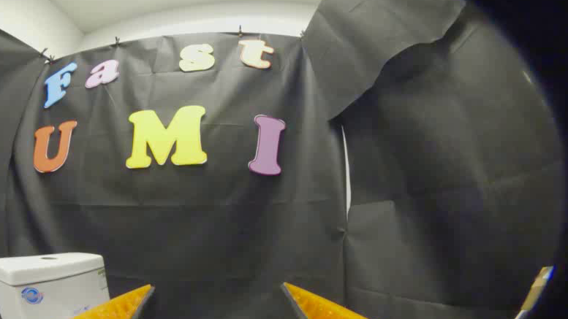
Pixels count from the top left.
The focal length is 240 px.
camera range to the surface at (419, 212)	64 cm
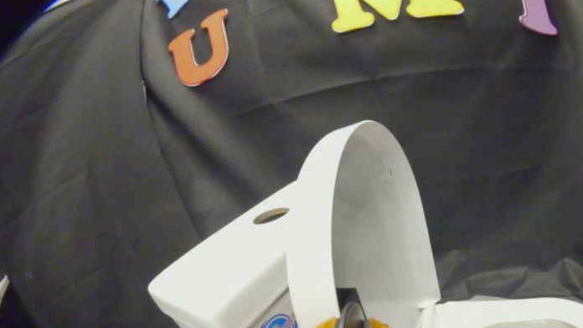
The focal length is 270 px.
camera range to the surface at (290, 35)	83 cm
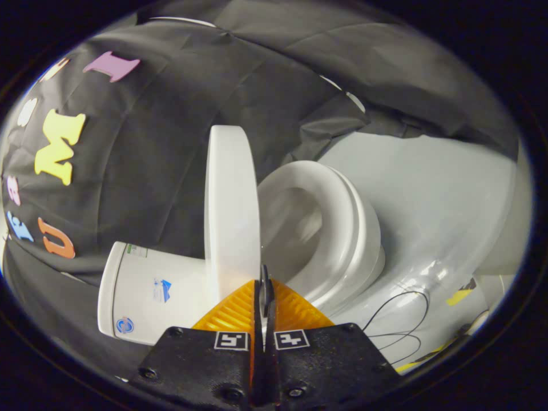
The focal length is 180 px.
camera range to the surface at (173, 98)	60 cm
